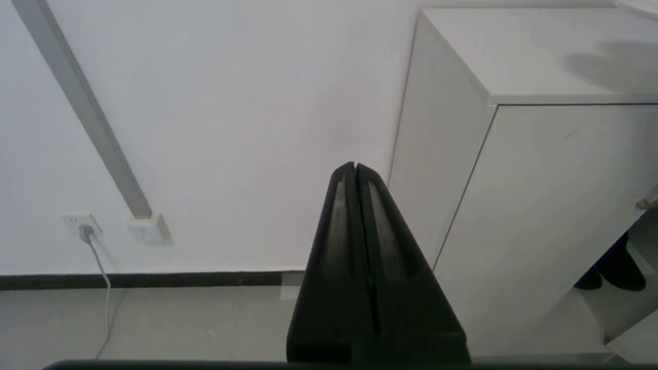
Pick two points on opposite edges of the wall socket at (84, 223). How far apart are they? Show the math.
Physical size ≈ 6.9 cm
Edges: (66, 224), (97, 223)
Size in the image = √((97 - 66)² + (224 - 223)²) = 31 px
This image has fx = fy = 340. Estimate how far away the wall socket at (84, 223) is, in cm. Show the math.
Depth = focal length · physical size / size in the image = 340 · 6.9 / 31 = 75.7 cm
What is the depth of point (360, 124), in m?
0.59
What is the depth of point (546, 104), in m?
0.27
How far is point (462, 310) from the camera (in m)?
0.52
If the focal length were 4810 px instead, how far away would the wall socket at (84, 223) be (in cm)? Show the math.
Depth = focal length · physical size / size in the image = 4810 · 6.9 / 31 = 1070.6 cm
